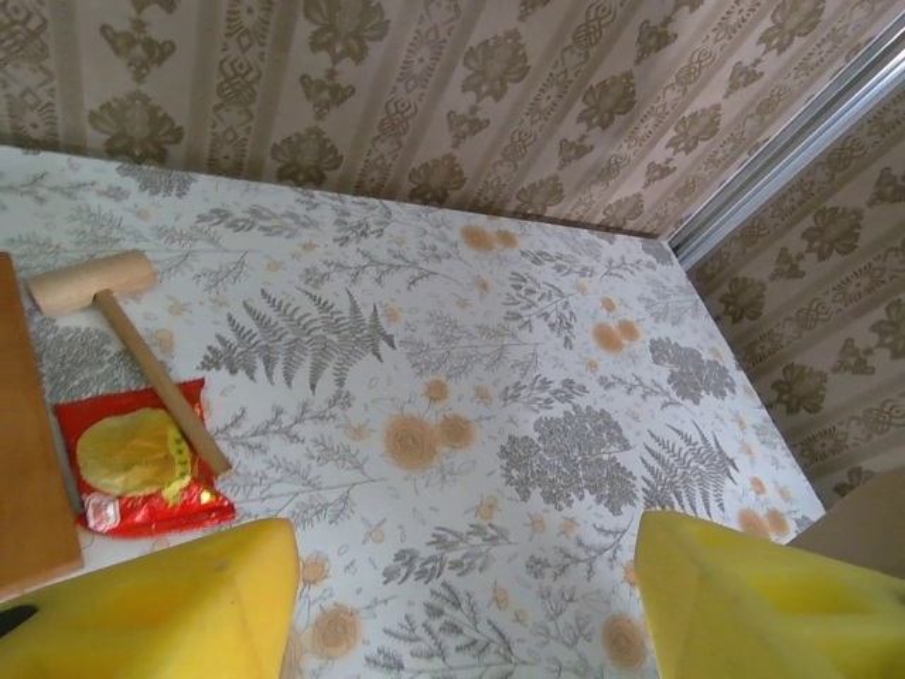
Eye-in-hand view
Is the straight-line separation between the wooden mallet at [120, 318] and the gripper's fingertips more than 20 centimetres? (yes/no)
Answer: yes
For horizontal centring in the photo, must the red snack packet at [135, 460] travel left or right?
Answer: right
Picture-wise, does getting the wooden mallet at [120, 318] to the orange-brown wooden block at [28, 439] require moving it down or up?
Answer: down
In image coordinates, is the end effector's position right of the orange-brown wooden block at [28, 439]? (yes/no)
Answer: yes
With the red snack packet at [135, 460] as the fixed target, is the wooden mallet at [120, 318] moved down or up in the image?
Answer: down
If the gripper were moved 40 centimetres forward, would its fingertips stop short of the red snack packet at [135, 460]? (yes/no)
Answer: no
